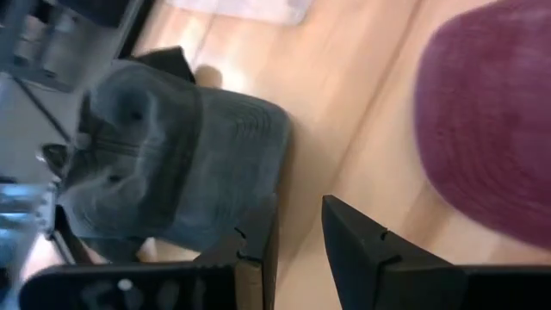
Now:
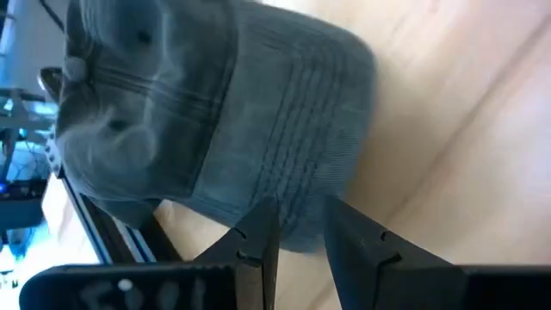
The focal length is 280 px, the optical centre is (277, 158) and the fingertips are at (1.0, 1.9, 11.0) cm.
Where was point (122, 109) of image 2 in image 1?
[116, 168]
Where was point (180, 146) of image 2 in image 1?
[163, 186]
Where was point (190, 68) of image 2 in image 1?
[170, 133]
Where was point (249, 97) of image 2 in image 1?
[209, 150]
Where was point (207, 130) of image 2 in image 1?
[181, 174]
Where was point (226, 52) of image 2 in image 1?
[194, 122]
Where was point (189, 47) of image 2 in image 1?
[169, 120]
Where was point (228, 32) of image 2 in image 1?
[196, 109]
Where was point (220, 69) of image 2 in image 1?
[190, 132]
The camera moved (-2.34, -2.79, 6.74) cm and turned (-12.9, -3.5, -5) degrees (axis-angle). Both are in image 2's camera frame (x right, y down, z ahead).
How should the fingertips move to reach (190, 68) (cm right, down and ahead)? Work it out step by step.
Match in image 1: (170, 133)
Lens distortion: small
Corrected for the turn = (170, 133) rotated by (12.9, 3.5, 5) degrees = (190, 59)
Shift in y = 59 - 68 = -9 px, too small to triangulate
Depth by eye ≈ 12.8 cm
Right of the camera = (x - centre x) * depth / focal length = (190 - 277) * 12.8 / 280 = -4.0 cm
Down from the camera = (y - centre y) * depth / focal length = (68 - 158) * 12.8 / 280 = -4.1 cm
Offset = (right, down, depth) - fingertips = (-4.0, -4.1, 12.8) - (1.0, 1.9, 11.0) = (-5.0, -6.0, 1.8) cm
Would the fingertips close on that exact spot? no
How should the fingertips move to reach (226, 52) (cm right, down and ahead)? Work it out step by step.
Match in image 1: (194, 122)
Lens distortion: small, but the parallax is too slight for a reliable depth
Depth by eye ≈ 12.9 cm
Right of the camera = (x - centre x) * depth / focal length = (226 - 277) * 12.9 / 280 = -2.3 cm
Down from the camera = (y - centre y) * depth / focal length = (52 - 158) * 12.9 / 280 = -4.9 cm
Offset = (right, down, depth) - fingertips = (-2.3, -4.9, 12.9) - (1.0, 1.9, 11.0) = (-3.3, -6.8, 1.9) cm
Would the fingertips close on that exact spot? no
